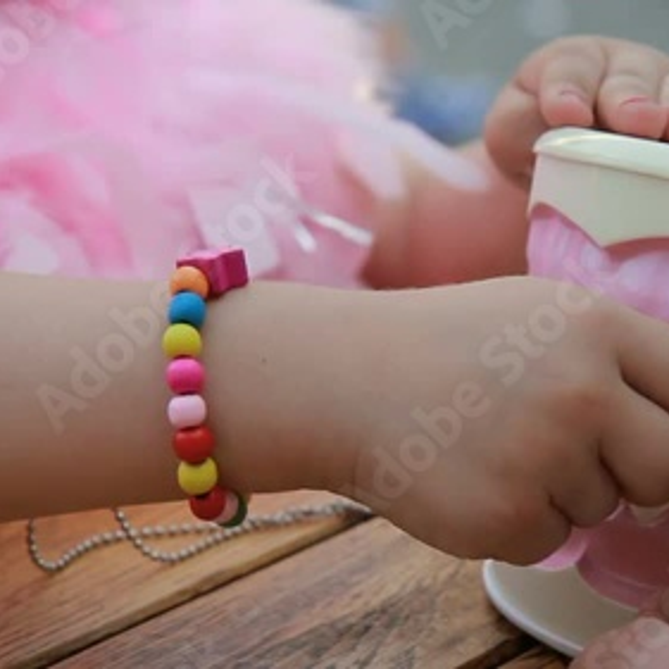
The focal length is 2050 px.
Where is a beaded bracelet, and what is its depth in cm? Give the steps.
Location: (191, 382)
Edges: (196, 253), (203, 520)
Size in pixels = √((203 - 196)² + (520 - 253)²) = 267 px
Real size ≈ 5.3 cm
Depth = focal length · real size / size in pixels = 2050 · 5.3 / 267 = 40.7 cm
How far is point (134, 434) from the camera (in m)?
0.410
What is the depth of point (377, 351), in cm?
40.7
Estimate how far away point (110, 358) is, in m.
0.410
